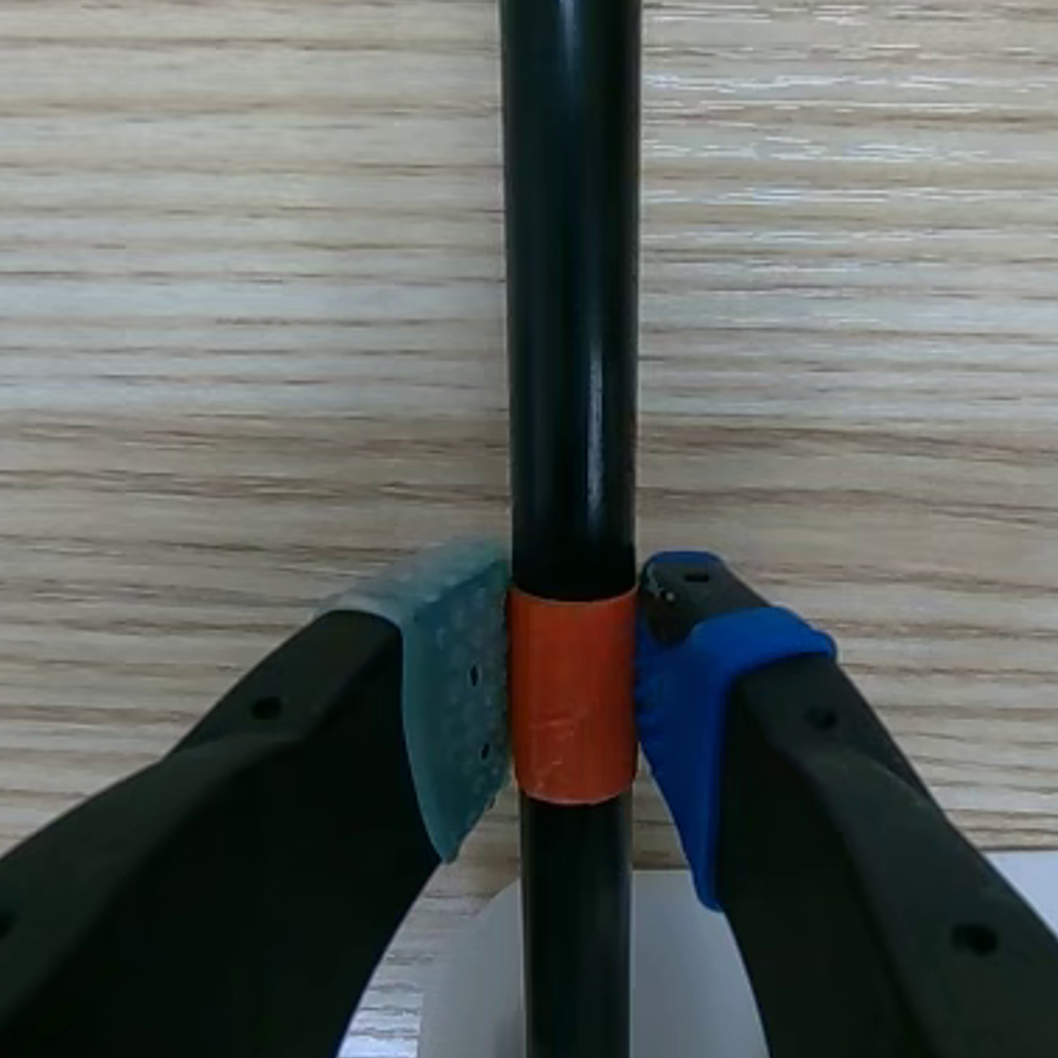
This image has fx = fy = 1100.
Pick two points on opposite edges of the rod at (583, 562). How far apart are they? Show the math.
Physical size ≈ 1.2 cm
Opposite edges: (513, 562), (636, 562)
Size in the image = 636 − 513 = 123 px
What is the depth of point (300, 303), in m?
0.114
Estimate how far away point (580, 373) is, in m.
0.097
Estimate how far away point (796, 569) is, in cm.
12.8
